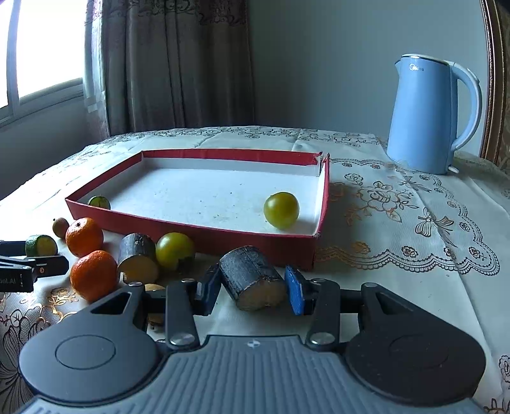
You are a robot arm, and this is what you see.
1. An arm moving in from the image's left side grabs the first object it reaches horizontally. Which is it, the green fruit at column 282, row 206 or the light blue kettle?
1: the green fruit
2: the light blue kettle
1: the green fruit
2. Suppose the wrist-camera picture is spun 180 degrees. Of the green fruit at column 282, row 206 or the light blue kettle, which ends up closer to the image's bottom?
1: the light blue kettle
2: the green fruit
1: the light blue kettle
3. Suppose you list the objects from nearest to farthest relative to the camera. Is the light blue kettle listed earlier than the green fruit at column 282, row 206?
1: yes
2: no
2: no
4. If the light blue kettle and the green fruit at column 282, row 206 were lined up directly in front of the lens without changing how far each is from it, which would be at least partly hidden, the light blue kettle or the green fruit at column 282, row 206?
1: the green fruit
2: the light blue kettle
2: the light blue kettle
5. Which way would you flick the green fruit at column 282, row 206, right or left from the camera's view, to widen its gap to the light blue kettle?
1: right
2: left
2: left
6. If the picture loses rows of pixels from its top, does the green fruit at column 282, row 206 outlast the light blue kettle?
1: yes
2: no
1: yes
